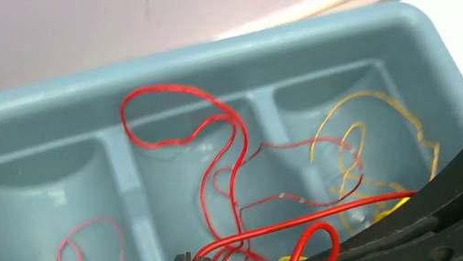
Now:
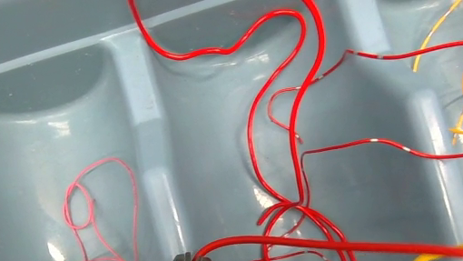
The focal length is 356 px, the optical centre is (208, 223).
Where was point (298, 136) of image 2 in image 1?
[235, 199]
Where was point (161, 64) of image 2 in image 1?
[137, 151]
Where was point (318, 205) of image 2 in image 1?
[255, 249]
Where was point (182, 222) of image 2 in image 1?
[160, 255]
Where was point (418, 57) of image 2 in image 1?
[312, 150]
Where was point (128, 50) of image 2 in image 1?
[115, 142]
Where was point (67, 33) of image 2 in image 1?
[73, 131]
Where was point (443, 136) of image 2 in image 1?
[324, 193]
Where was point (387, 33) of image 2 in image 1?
[286, 132]
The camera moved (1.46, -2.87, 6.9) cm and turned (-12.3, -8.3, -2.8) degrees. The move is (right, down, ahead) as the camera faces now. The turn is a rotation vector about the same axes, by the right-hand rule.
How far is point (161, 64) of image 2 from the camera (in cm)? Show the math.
Match in image 1: (137, 151)
Lens distortion: small
Corrected for the turn = (137, 151) rotated by (12.3, 8.3, 2.8) degrees = (192, 66)
Disparity in x = 192 - 161 = 31 px
Pixels from centre = 192 - 208 = -16 px
Depth = (focal length * move right - pixels from centre * move ahead) / disparity = (356 * 1.46 - (-16) * 6.9) / 31 = (519.76 - (-110.4)) / 31 = 630.16 / 31 = 20.3 cm
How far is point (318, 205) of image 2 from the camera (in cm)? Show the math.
Match in image 1: (255, 249)
Lens distortion: small
Corrected for the turn = (255, 249) rotated by (12.3, 8.3, 2.8) degrees = (310, 175)
Disparity in y = 175 - 205 = -30 px
Pixels from centre = 175 - 223 = -48 px
Depth = (focal length * move down - pixels from centre * move ahead) / disparity = (356 * (-2.87) - (-48) * 6.9) / (-30) = (-1021.72 - (-331.2)) / (-30) = -690.52 / (-30) = 23.0 cm
